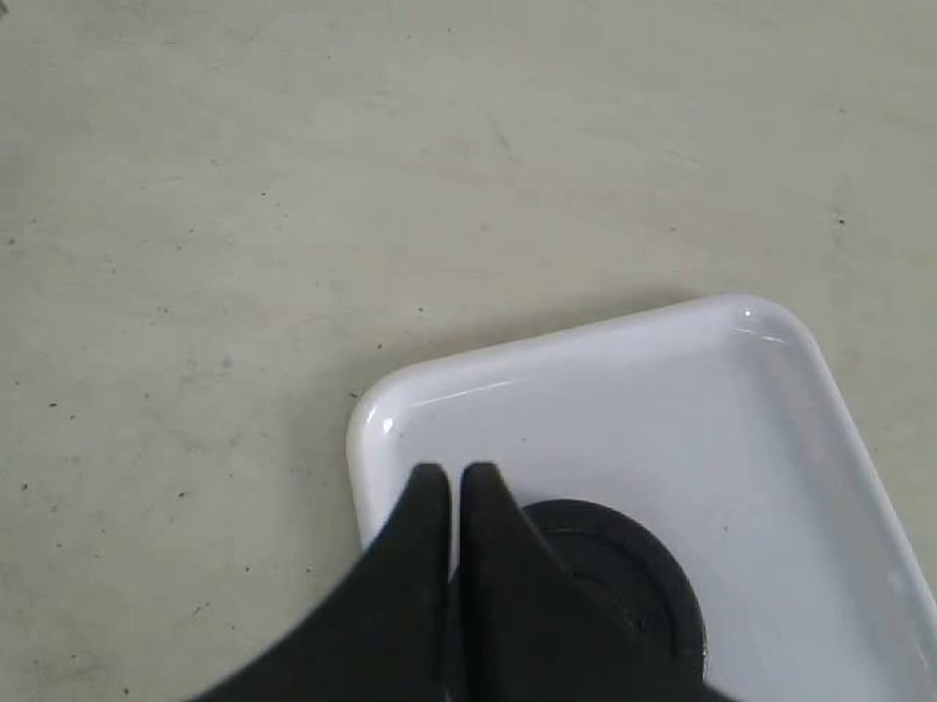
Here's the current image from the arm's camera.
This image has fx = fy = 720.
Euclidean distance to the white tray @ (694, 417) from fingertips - 19.5 centimeters
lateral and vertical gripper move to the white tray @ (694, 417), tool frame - right 9.4 centimeters, down 6.7 centimeters
